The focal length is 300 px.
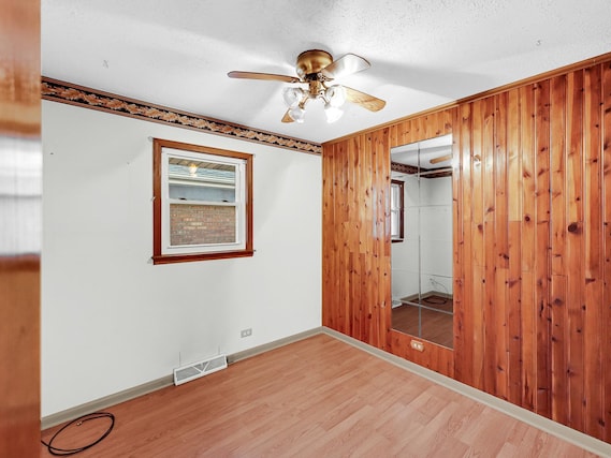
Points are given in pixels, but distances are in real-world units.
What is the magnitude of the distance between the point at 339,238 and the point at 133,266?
2.20 meters

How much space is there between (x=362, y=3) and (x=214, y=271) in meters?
2.42

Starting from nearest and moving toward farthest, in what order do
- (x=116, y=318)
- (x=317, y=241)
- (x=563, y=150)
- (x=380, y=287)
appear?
(x=563, y=150) < (x=116, y=318) < (x=380, y=287) < (x=317, y=241)

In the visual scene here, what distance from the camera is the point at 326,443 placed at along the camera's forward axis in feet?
6.43

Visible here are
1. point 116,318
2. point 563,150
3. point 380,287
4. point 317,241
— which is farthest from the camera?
point 317,241

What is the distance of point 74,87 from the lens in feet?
7.14

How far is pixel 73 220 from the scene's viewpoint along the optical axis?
220cm

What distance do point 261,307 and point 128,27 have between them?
259cm

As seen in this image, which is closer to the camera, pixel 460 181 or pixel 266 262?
pixel 460 181

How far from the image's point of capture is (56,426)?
210cm

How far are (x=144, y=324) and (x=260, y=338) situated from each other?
3.90ft

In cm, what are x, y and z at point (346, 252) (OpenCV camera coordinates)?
(49, 29, 354)

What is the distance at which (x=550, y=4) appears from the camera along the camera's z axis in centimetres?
142

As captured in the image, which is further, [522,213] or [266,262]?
[266,262]

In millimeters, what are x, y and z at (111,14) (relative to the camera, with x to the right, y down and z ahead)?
(-977, -1079, 1490)

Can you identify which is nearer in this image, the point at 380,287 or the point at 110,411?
the point at 110,411

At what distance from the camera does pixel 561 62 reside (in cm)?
189

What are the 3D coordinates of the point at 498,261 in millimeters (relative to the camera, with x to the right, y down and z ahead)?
(1511, 252, 2296)

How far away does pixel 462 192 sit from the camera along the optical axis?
250 centimetres

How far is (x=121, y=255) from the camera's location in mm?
2399

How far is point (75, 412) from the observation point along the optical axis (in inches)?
85.6

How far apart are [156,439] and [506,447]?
7.54ft

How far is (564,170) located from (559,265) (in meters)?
0.65
